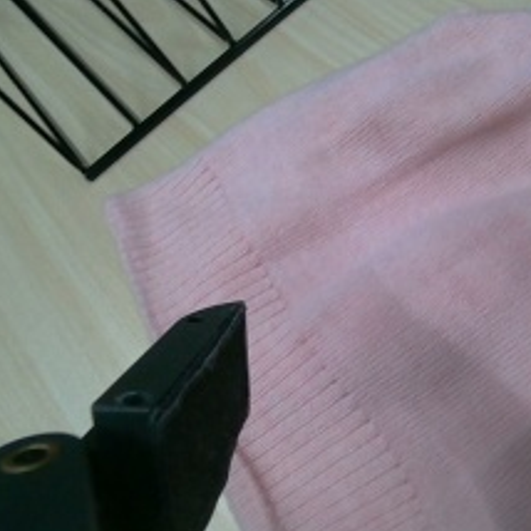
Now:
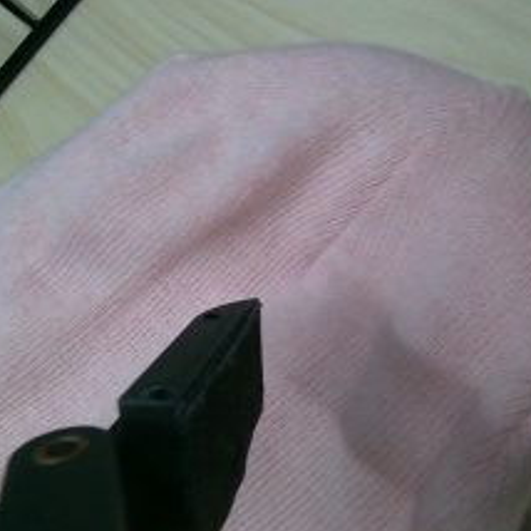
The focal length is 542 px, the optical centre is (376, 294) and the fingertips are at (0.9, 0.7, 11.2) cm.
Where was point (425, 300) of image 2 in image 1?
out of view
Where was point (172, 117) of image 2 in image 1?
[458, 47]
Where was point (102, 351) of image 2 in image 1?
[366, 216]
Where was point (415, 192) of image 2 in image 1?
out of view
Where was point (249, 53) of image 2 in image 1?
[521, 11]
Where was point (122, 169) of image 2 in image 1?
[416, 79]
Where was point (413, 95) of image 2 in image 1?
out of view
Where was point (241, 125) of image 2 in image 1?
[515, 55]
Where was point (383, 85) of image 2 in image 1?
out of view
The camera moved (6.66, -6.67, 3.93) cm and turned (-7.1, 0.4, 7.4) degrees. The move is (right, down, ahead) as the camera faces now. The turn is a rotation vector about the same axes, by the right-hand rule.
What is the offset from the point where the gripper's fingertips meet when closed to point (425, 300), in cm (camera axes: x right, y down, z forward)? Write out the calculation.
Match in image 1: out of view, so can't triangulate
Depth ≈ 11.9 cm
Right of the camera = (x − centre x) × depth / focal length = (425 − 376) × 11.9 / 542 = 1.1 cm
Down from the camera = (y − centre y) × depth / focal length = (300 − 294) × 11.9 / 542 = 0.1 cm
Offset = (right, down, depth) − fingertips = (1.1, 0.1, 11.9) − (0.9, 0.7, 11.2) = (0.2, -0.6, 0.7) cm
If I closed now, would that point be between the fingertips? maybe
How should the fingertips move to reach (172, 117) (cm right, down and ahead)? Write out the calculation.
Match in image 1: (458, 47)
Lens distortion: small
Corrected for the turn = (458, 47) rotated by (7.1, -0.4, -7.4) degrees = (420, -48)
Disparity in x = 420 − 172 = 248 px
Pixels from centre = 420 − 376 = 44 px
Depth = (focal length × move right − pixels from centre × move ahead) / disparity = (542 × 6.66 − 44 × 3.93) / 248 = (3609.72 − 172.92) / 248 = 3436.8 / 248 = 13.9 cm
Right of the camera = (x − centre x) × depth / focal length = (172 − 376) × 13.9 / 542 = -5.2 cm
Down from the camera = (y − centre y) × depth / focal length = (117 − 294) × 13.9 / 542 = -4.5 cm
Offset = (right, down, depth) − fingertips = (-5.2, -4.5, 13.9) − (0.9, 0.7, 11.2) = (-6.1, -5.2, 2.7) cm
If I closed now, would that point be between the fingertips? no
